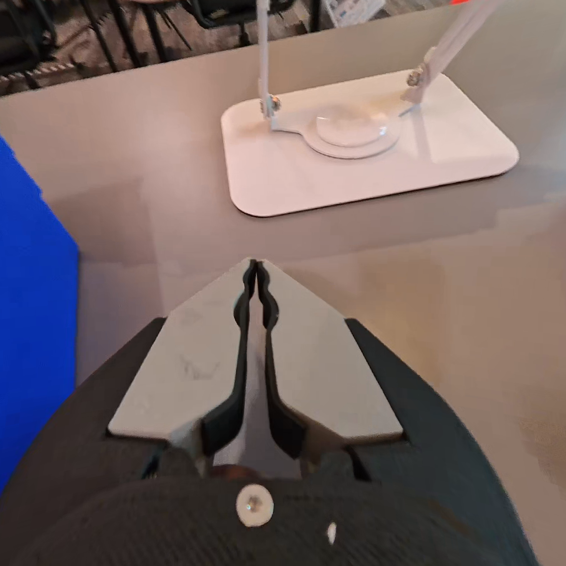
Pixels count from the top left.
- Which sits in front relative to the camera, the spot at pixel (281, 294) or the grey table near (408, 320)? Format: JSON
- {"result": "spot at pixel (281, 294)"}
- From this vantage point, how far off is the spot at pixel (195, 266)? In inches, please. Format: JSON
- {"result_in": 8.6}
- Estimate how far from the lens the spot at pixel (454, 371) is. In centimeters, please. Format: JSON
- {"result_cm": 17.2}
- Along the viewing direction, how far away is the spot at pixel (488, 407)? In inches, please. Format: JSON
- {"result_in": 6.4}
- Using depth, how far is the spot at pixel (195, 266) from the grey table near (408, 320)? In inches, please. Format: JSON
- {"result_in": 5.7}
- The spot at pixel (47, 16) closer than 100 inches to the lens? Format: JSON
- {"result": true}
